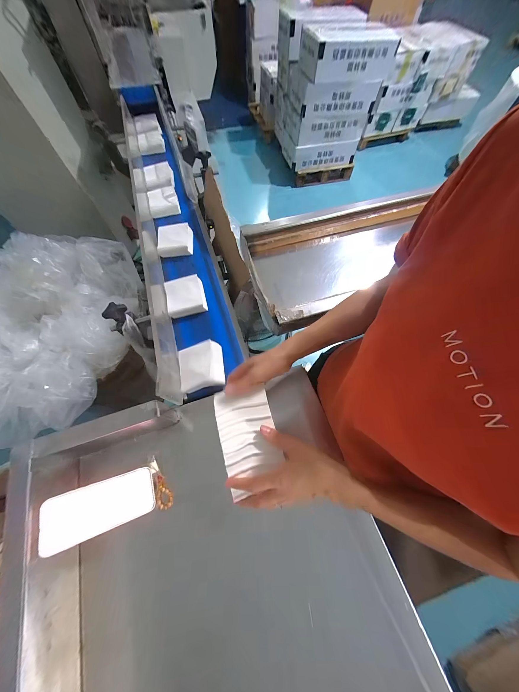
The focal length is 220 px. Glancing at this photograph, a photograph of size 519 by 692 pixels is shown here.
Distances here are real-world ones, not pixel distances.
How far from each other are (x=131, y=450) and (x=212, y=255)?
1.777 ft

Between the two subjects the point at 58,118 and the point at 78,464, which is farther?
the point at 58,118

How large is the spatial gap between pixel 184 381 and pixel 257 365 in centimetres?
17.3

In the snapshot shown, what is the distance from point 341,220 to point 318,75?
183.6 cm

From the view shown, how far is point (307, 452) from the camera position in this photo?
34.1cm

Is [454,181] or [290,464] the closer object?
[454,181]

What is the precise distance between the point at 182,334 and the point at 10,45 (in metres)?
1.34

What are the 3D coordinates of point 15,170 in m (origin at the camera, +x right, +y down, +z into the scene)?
(-1.320, -0.950, 1.209)

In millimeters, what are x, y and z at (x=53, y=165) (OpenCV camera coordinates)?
(-1072, -940, 1162)

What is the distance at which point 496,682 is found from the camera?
29.93 inches

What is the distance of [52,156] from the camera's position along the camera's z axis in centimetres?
111.4

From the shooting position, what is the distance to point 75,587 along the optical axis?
35.4cm

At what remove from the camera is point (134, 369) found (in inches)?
35.11

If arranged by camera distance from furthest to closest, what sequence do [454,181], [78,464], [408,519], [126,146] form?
[126,146] → [78,464] → [408,519] → [454,181]

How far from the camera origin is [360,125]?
1.95 meters

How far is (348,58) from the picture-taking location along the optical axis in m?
1.51

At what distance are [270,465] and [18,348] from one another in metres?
0.81

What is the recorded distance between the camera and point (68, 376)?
2.153 ft

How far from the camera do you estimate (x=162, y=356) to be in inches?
17.45

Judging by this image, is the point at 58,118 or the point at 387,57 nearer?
the point at 58,118

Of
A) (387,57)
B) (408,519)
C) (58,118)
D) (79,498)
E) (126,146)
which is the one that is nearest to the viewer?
(408,519)

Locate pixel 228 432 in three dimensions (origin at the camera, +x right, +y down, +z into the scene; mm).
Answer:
(-52, 147, 381)

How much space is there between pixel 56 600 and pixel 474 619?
1.61m
